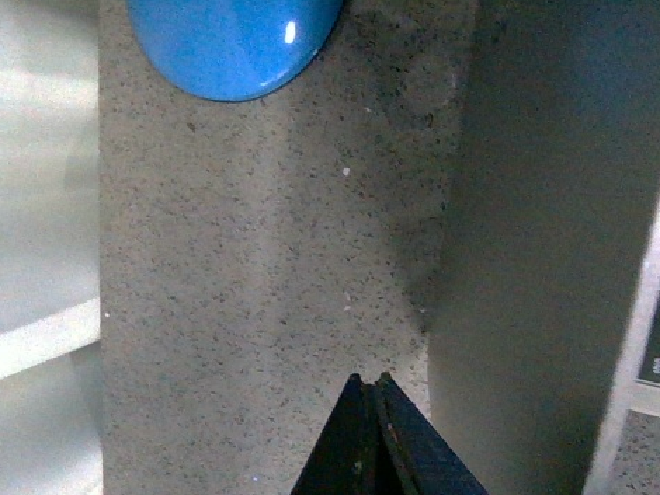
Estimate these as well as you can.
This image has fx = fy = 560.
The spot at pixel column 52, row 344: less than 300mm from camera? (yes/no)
no
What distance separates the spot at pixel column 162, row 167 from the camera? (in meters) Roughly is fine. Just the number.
0.34
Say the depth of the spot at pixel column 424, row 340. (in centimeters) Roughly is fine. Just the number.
29
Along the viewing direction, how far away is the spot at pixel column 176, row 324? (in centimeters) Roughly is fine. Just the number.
36
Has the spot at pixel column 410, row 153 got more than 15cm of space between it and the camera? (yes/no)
yes
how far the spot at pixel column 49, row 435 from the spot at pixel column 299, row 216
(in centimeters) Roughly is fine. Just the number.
25
